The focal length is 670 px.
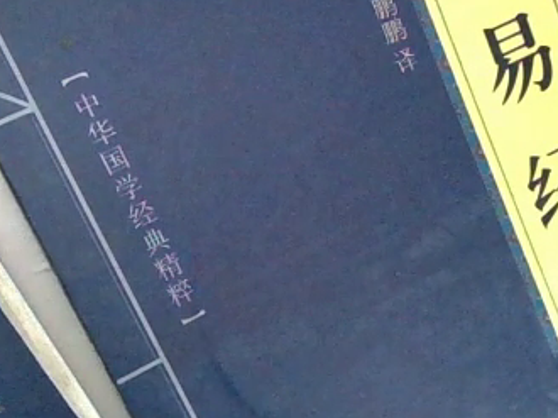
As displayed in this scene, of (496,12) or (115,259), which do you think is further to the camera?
(496,12)

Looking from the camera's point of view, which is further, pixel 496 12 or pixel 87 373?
pixel 496 12

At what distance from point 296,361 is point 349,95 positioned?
5.3cm

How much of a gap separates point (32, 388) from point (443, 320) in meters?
0.081

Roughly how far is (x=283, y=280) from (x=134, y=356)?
3.1 cm

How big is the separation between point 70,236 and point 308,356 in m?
0.050

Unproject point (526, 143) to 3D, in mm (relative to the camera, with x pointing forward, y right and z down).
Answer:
(144, 53, -14)

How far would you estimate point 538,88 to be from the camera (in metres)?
0.145

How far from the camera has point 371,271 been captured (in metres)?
0.132

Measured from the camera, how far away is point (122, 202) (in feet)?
0.392

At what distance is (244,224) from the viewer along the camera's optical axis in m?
0.126

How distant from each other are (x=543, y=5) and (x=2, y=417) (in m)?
0.133

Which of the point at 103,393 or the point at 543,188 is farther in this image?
the point at 543,188

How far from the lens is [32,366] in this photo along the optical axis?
104 millimetres

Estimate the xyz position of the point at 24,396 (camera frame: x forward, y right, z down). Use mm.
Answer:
(104, -41, 30)

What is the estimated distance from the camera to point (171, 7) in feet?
0.409

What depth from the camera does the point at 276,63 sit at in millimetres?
129

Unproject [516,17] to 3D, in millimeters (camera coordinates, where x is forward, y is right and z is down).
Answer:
(144, 50, -40)

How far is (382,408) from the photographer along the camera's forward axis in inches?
5.16

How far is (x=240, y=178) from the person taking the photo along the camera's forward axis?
0.413 feet
